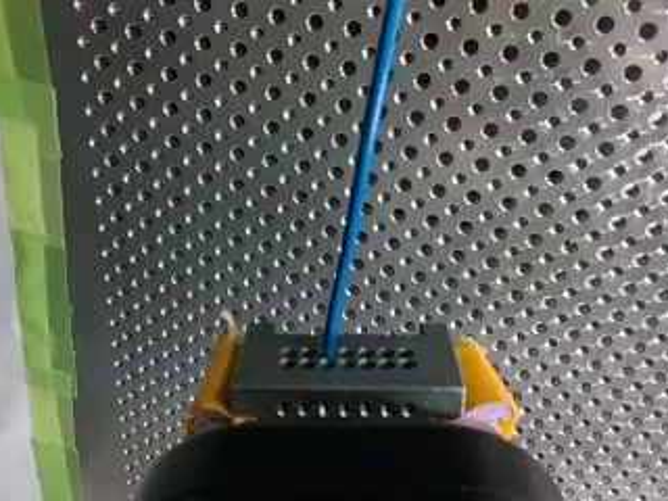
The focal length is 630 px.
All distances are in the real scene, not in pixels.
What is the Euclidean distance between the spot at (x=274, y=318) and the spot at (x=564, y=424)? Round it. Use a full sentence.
The segment joining the spot at (x=274, y=318) and the spot at (x=564, y=424) has a length of 0.21 m.
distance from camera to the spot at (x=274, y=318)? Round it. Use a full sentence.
The spot at (x=274, y=318) has a depth from the camera of 0.43 m.
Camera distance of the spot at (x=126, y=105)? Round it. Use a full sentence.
The spot at (x=126, y=105) has a depth from the camera of 0.37 m.
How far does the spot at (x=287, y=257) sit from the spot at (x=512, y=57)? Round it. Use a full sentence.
Measured point to point, the spot at (x=512, y=57) and the spot at (x=287, y=257) are 0.18 m apart.
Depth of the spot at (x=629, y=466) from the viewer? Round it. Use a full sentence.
The spot at (x=629, y=466) has a depth from the camera of 0.44 m.
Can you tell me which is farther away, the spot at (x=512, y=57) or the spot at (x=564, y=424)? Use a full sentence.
Looking at the spot at (x=512, y=57) and the spot at (x=564, y=424), the one further back is the spot at (x=564, y=424).
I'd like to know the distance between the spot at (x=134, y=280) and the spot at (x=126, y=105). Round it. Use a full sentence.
In the real scene, the spot at (x=134, y=280) and the spot at (x=126, y=105) are separated by 0.13 m, point to point.
